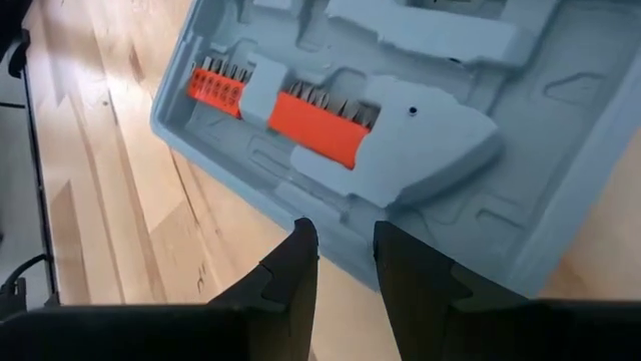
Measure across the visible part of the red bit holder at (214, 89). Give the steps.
Real span ≈ 1.6 cm
Edges: (212, 106), (223, 77)
Apparent span = √((223 − 212)² + (106 − 77)²) = 31 px
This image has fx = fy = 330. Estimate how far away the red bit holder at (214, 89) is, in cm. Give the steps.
Distance = focal length × real span / apparent span = 330 × 1.6 / 31 = 17.0 cm
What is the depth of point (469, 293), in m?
0.06
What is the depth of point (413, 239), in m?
0.09
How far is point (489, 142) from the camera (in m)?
0.10
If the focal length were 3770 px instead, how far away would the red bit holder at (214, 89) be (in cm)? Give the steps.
Distance = focal length × real span / apparent span = 3770 × 1.6 / 31 = 194.6 cm
